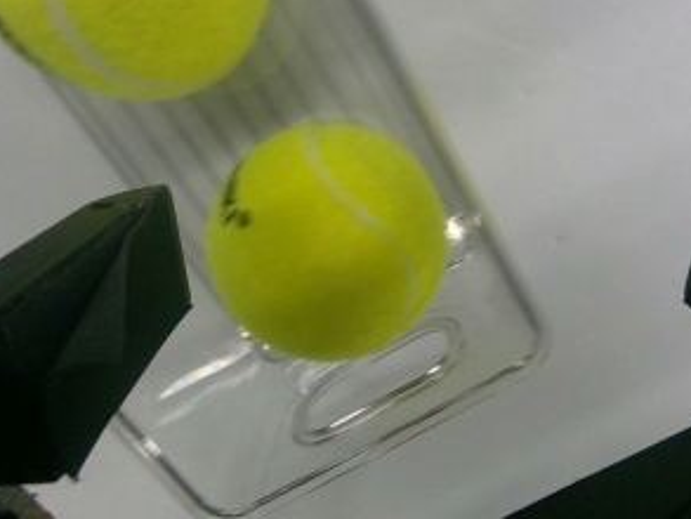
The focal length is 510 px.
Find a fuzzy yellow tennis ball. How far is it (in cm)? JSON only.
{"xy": [328, 241], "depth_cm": 11.4}
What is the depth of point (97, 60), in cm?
10.9
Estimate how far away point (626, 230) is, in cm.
19.4
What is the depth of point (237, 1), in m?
0.11
